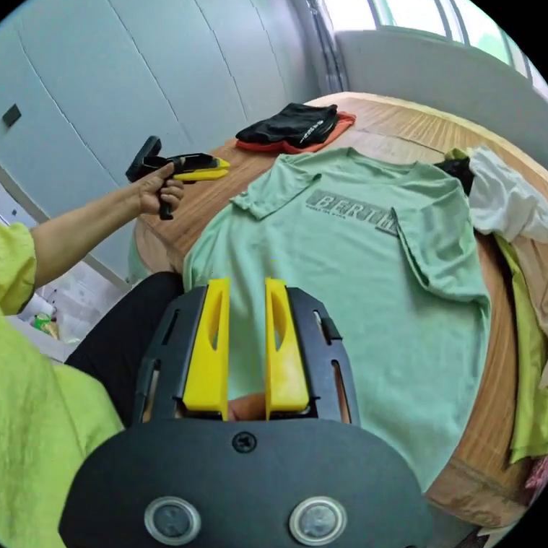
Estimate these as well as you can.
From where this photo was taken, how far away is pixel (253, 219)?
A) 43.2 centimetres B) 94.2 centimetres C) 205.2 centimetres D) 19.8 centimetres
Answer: A
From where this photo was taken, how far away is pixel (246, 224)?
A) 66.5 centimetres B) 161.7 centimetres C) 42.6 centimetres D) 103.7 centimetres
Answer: C
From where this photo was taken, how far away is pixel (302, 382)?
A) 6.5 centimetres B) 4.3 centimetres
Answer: A
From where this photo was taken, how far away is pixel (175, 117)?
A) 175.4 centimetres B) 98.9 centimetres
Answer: B
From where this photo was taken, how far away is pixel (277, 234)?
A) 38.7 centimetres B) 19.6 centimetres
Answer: A
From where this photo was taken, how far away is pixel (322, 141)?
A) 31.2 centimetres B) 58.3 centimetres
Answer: B
